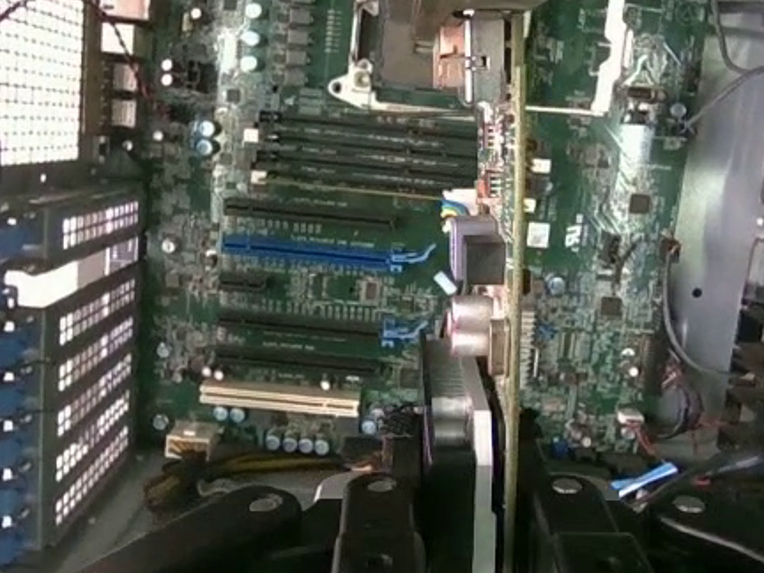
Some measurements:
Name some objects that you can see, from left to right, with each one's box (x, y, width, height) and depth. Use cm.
1. black cable: [651, 375, 53, 67], 39.3 cm
2. black cable: [661, 244, 84, 136], 35.0 cm

